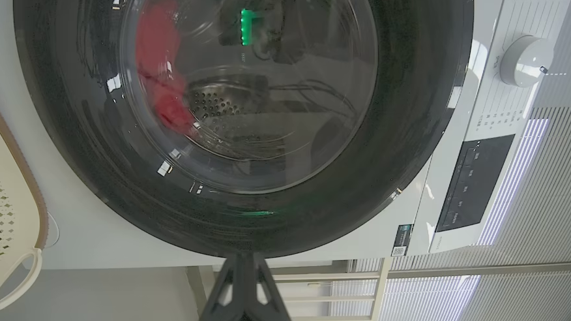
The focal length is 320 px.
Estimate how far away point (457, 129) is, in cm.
41.0
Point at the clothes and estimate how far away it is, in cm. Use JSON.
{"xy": [159, 44], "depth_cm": 39.8}
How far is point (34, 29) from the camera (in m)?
0.319
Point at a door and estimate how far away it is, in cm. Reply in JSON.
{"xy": [423, 109], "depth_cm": 34.9}
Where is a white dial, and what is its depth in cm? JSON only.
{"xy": [521, 60], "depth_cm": 36.1}
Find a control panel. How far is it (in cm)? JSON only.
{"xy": [469, 181], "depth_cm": 46.2}
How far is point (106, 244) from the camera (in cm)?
52.2
